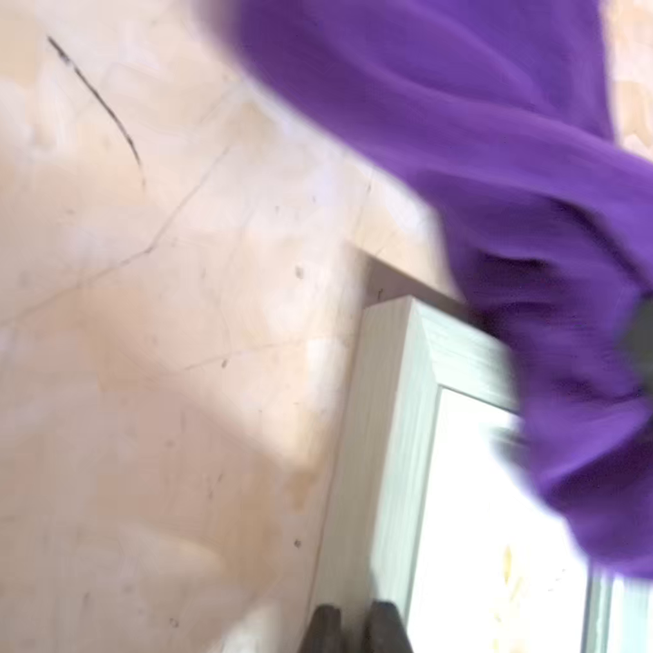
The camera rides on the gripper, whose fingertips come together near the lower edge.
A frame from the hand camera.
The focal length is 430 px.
Looking down the gripper's axis, the fingertips are behind the deep purple fleecy cloth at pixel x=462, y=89 by 5.3 centimetres.
The sideways and vertical offset from the gripper's axis to the deep purple fleecy cloth is 2.6 centimetres to the right and 9.9 centimetres up.
